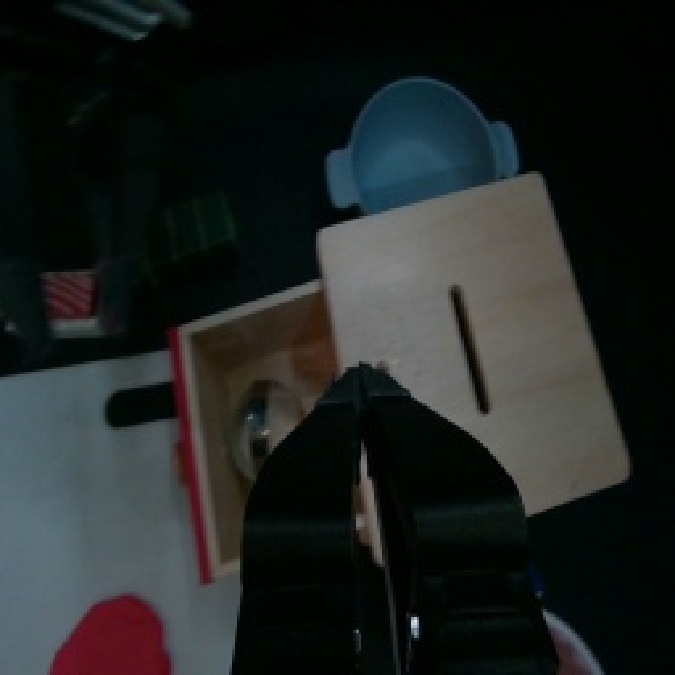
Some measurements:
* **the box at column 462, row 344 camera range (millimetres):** 242
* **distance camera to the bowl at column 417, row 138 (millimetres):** 372
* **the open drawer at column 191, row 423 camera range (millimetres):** 237
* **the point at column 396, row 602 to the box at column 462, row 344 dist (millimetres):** 159
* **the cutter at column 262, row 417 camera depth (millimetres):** 279
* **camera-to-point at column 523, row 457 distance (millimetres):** 226
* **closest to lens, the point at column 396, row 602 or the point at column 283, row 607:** point at column 283, row 607
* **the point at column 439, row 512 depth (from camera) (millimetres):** 72
